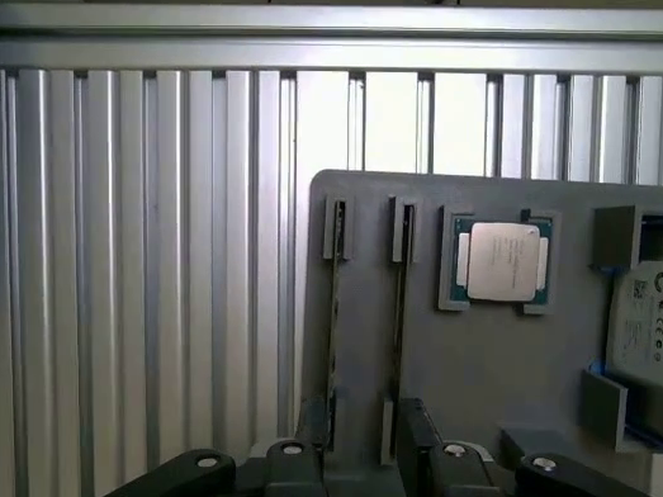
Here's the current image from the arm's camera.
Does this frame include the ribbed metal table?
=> yes
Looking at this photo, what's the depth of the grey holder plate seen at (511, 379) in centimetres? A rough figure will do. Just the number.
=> 29
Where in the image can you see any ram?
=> (397, 327)
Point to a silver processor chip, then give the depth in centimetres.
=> (503, 261), 27 centimeters
